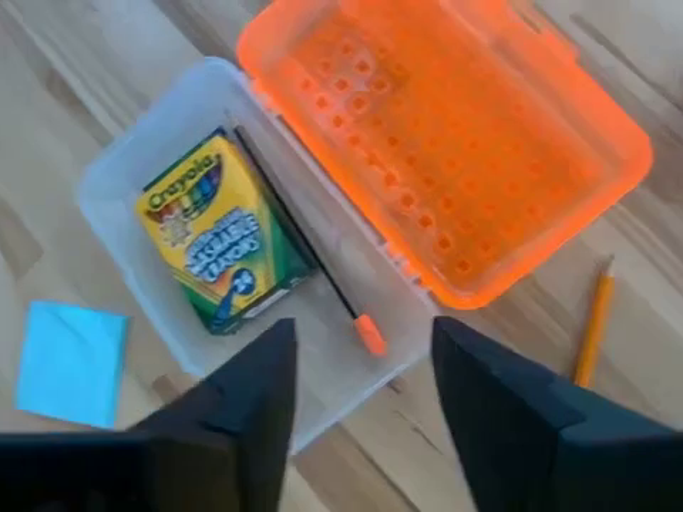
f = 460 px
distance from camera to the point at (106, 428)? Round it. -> 30 cm.
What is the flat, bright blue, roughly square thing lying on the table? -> It looks like a sticky note.
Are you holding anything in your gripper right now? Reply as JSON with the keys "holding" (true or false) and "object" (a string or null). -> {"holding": false, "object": null}
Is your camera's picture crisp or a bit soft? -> The picture is a bit soft, with fine details looking slightly blurred.
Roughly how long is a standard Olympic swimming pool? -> A standard Olympic swimming pool is 50 metres long.
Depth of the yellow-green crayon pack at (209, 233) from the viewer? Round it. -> 27 cm.
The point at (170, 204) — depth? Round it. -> 28 cm.
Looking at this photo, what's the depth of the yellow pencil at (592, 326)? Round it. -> 26 cm.
